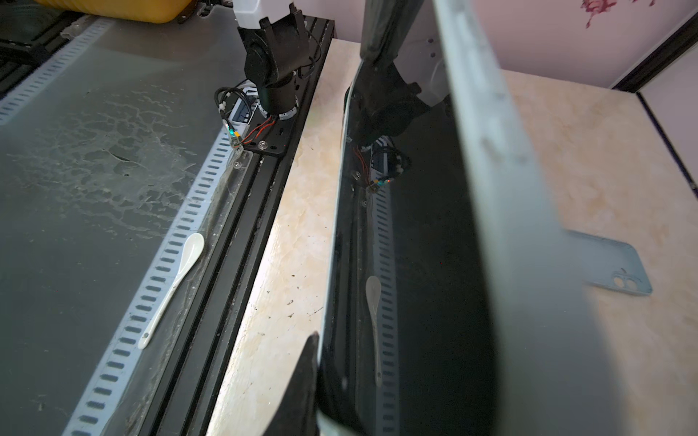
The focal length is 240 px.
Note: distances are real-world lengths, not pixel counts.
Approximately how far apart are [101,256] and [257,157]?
0.764 feet

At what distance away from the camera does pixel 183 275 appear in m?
0.302

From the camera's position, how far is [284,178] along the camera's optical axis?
38.9cm

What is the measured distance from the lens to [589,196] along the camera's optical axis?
413 mm

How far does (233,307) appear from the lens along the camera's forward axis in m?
0.298

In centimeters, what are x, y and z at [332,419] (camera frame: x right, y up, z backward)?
(-0.1, -4.7, -5.8)

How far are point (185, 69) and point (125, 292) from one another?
39.9 cm

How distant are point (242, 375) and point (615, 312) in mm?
483

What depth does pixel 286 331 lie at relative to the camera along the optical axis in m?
0.290

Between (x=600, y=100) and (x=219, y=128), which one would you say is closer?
(x=219, y=128)

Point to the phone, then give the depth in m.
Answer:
[618,265], 0.357 m

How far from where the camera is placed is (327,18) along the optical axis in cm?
60.6

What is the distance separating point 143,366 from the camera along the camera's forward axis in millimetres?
262

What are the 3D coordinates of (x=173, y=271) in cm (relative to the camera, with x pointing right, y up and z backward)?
(-20.7, -7.6, -30.8)

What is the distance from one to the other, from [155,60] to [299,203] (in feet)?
1.375

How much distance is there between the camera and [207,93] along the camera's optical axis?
454 millimetres

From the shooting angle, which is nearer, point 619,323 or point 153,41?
point 619,323

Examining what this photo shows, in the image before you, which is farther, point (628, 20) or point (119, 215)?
point (628, 20)
